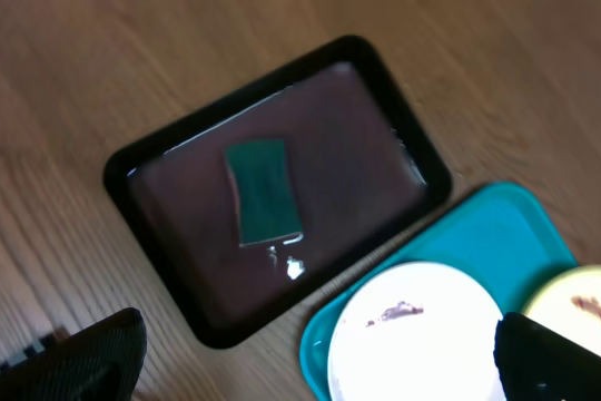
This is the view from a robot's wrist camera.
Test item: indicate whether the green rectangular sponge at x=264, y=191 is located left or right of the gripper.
left
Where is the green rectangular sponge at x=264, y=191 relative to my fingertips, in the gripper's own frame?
left by 54 mm, down by 72 mm and forward by 246 mm
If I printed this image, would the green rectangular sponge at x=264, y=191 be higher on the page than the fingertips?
yes
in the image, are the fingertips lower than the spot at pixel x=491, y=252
yes
